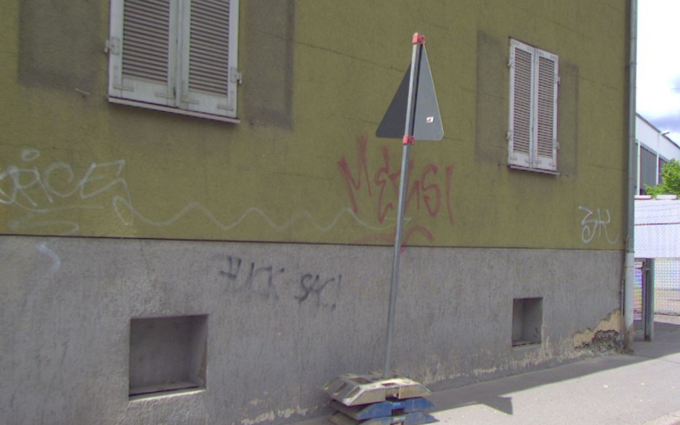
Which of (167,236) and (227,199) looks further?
(227,199)

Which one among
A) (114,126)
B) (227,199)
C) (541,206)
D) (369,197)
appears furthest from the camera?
(541,206)

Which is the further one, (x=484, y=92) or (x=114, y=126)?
(x=484, y=92)

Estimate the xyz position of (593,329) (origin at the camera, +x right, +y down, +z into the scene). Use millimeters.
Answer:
(3118, 1396, 8372)

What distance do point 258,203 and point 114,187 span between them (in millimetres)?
1117

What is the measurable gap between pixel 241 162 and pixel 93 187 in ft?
3.69

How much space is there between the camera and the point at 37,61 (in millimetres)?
3964

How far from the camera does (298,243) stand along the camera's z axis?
526cm

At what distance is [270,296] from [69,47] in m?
2.17

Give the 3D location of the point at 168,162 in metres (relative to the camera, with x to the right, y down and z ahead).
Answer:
(-1.16, -0.32, 4.50)

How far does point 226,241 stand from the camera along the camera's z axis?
15.8 ft

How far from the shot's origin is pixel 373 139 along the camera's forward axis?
585cm

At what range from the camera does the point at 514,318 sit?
7.23 metres

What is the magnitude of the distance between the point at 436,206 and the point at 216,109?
249 centimetres

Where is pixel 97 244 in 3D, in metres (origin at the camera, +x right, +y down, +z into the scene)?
(-1.52, 0.20, 4.16)

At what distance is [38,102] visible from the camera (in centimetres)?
395

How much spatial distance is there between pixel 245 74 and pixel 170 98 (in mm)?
677

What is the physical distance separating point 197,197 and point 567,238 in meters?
4.95

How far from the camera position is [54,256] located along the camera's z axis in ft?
13.1

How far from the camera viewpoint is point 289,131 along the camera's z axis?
5.22m

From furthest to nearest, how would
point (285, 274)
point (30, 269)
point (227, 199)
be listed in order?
point (285, 274) > point (227, 199) > point (30, 269)

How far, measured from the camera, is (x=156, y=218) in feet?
14.6

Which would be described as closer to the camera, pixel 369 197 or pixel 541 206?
pixel 369 197
